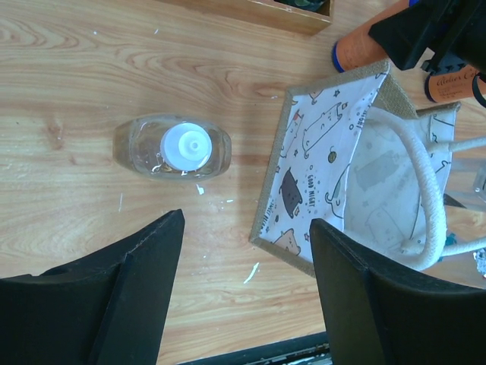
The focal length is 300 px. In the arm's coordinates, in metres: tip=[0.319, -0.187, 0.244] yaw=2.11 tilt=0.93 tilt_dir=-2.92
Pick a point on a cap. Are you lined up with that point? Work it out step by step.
Cap: at (186, 144)
Where the gripper would land if lowered vertically: (174, 196)
Gap right in the image ≈ -0.024 m, after correcting for the viewing angle (in raw pixels, the point is right of the landing spot)
Gap up in the image ≈ 0.041 m
Image right, in the arm's axes = (cos(yaw), sin(yaw)) = (cos(2.11), sin(2.11)) = (-0.513, 0.858)
Image up, in the arm's axes = (-sin(yaw), cos(yaw)) = (-0.858, -0.513)
Move = gap right × image right + gap up × image up = -0.024 × (-0.513, 0.858) + 0.041 × (-0.858, -0.513) = (-0.023, -0.042) m
New position = tip + move = (0.319, -0.187) + (-0.023, -0.042) = (0.296, -0.229) m
Length of the move = √((-0.023)² + (-0.042)²) = 0.048 m
Lined up (within 0.02 m)? 0.048 ≥ 0.02, so no
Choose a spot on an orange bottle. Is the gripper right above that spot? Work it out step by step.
Orange bottle: at (357, 49)
Where the gripper would land if lowered vertically: (174, 196)
Gap right in the image ≈ 0.219 m
Gap up in the image ≈ 0.197 m
Image right, in the arm's axes = (cos(yaw), sin(yaw)) = (cos(2.11), sin(2.11)) = (-0.513, 0.858)
Image up, in the arm's axes = (-sin(yaw), cos(yaw)) = (-0.858, -0.513)
Move = gap right × image right + gap up × image up = 0.219 × (-0.513, 0.858) + 0.197 × (-0.858, -0.513) = (-0.281, 0.087) m
New position = tip + move = (0.319, -0.187) + (-0.281, 0.087) = (0.038, -0.100) m
Length of the move = √((-0.281)² + 0.087²) = 0.294 m
Lined up (within 0.02 m)? 0.294 ≥ 0.02, so no
